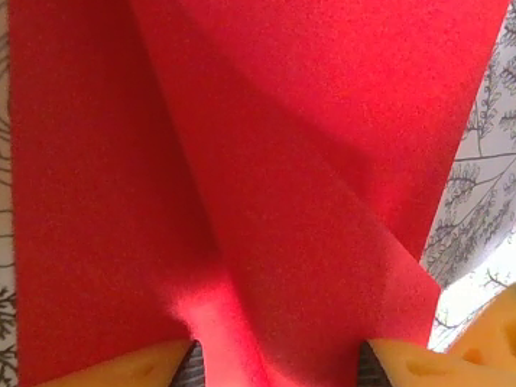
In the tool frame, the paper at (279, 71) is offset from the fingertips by 0.000 m left, 0.048 m up and 0.009 m forward.
